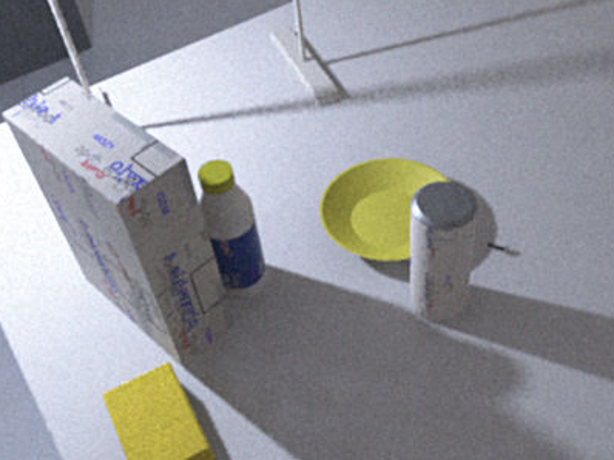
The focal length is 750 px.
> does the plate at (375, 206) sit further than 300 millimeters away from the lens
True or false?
true
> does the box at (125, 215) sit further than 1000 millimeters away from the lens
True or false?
false
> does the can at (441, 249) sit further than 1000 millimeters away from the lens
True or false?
false
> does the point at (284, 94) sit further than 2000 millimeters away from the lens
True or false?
false
